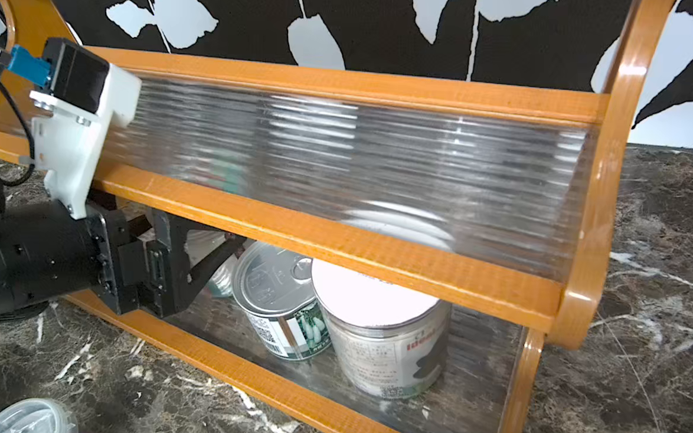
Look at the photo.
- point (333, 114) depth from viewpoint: 26.6 centimeters
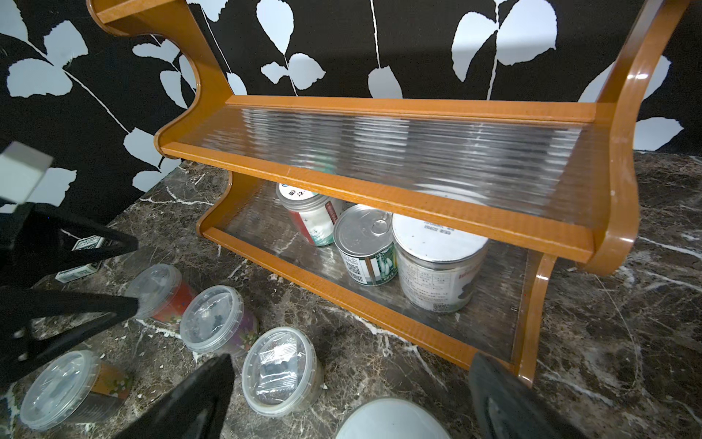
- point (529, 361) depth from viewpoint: 20.5 centimeters
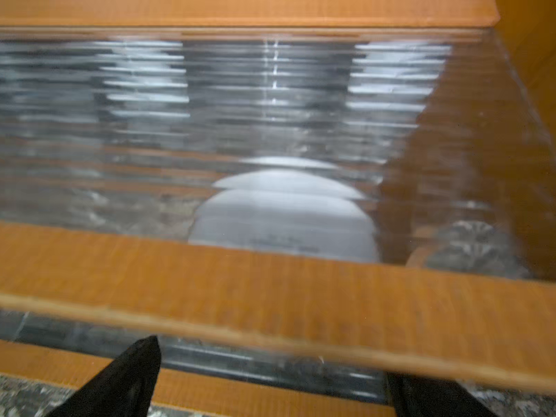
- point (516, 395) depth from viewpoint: 17.0 centimeters
